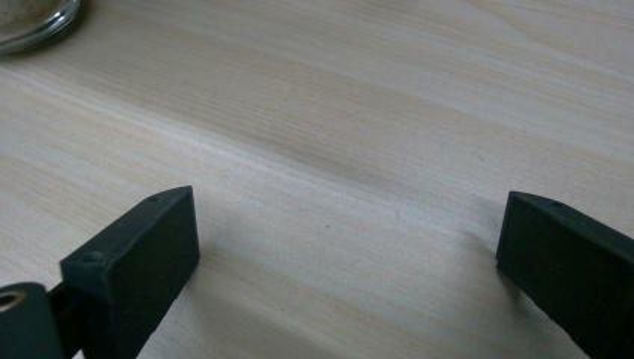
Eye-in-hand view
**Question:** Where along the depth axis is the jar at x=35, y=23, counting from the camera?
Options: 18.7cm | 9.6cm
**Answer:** 18.7cm

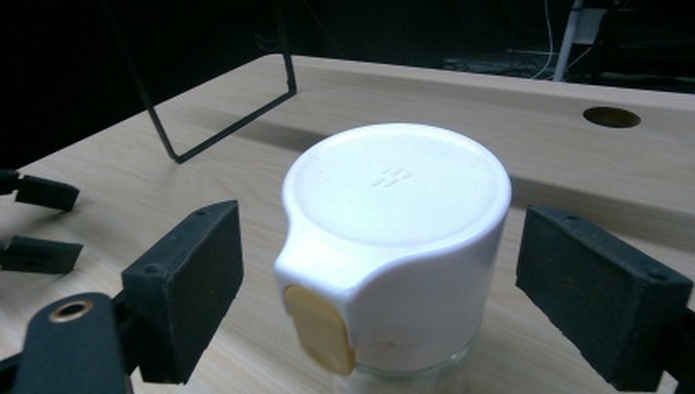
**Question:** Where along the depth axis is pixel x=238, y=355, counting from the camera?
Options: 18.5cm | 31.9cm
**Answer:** 18.5cm

